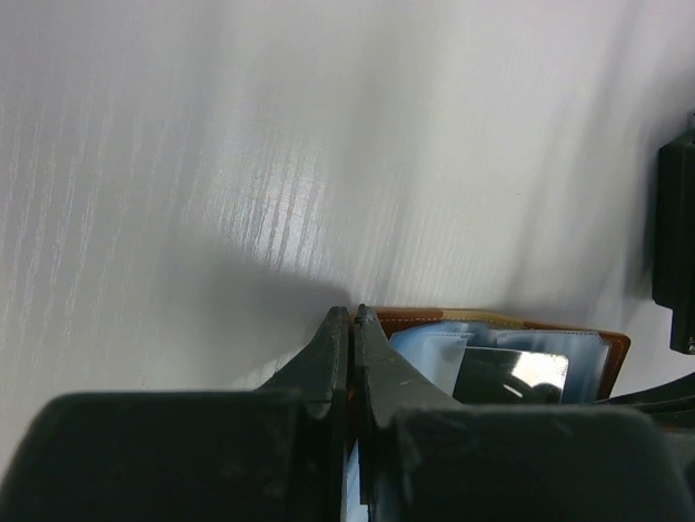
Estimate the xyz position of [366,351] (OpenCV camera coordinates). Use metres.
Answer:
(0.004, 0.021, 0.101)

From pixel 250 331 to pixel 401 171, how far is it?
2.87 inches

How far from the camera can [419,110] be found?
0.147 metres

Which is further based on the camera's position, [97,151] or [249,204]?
[249,204]

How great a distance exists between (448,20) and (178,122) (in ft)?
0.311

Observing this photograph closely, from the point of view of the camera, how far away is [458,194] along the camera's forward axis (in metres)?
0.165

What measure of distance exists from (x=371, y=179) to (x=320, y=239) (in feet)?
0.087

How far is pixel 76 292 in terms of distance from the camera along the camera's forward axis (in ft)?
0.357

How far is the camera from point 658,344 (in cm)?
29.1

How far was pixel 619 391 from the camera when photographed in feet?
0.909

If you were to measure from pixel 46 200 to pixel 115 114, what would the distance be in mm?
26

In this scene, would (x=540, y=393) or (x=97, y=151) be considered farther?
(x=540, y=393)

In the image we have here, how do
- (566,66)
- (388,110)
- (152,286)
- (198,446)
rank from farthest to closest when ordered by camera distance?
(566,66)
(388,110)
(152,286)
(198,446)

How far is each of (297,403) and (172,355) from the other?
10.0cm

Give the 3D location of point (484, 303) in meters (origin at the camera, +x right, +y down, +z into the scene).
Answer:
(0.060, 0.018, 0.188)

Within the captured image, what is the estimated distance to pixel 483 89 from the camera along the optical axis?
15.8 centimetres

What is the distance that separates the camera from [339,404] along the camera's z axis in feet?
0.231

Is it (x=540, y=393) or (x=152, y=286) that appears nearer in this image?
(x=152, y=286)

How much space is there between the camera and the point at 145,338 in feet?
0.394

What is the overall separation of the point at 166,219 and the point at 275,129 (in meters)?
0.039

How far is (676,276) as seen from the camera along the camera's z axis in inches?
8.95

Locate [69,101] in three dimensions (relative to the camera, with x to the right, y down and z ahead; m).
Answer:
(-0.063, -0.036, 0.098)

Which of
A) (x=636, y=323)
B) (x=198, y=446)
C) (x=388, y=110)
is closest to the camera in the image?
(x=198, y=446)
